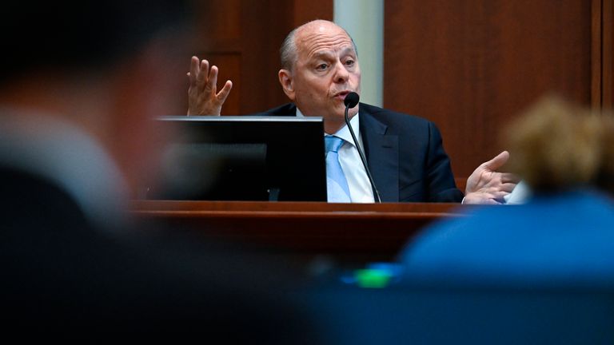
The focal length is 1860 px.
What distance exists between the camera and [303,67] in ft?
25.4

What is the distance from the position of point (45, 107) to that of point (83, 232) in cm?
13

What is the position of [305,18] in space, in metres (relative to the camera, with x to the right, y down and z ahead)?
(-0.01, -0.79, 9.51)

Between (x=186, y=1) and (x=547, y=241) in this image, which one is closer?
(x=186, y=1)

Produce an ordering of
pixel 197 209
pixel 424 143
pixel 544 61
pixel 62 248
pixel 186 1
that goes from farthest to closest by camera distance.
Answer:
pixel 544 61, pixel 424 143, pixel 197 209, pixel 186 1, pixel 62 248

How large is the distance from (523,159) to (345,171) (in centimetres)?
473

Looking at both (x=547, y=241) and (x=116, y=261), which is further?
(x=547, y=241)

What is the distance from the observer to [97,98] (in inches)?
49.4

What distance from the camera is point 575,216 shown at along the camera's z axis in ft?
6.73

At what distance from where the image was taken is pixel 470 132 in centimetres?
947

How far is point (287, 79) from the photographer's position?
26.0ft

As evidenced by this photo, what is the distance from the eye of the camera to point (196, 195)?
5.24 meters

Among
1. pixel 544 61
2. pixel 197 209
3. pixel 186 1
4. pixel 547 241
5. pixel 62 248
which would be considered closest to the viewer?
pixel 62 248

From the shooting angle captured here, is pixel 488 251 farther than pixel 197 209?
No

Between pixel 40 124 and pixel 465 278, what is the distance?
66cm

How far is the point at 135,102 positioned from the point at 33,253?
0.81 ft

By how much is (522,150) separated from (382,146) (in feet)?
15.4

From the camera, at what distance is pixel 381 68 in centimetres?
952

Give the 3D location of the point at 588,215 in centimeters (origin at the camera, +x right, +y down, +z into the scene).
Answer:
(31, 5, 205)

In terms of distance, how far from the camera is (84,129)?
1.23m

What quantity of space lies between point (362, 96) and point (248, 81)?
3.17 feet

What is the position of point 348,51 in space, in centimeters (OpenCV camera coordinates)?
(17, -50, 765)

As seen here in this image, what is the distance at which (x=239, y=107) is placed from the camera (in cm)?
1005
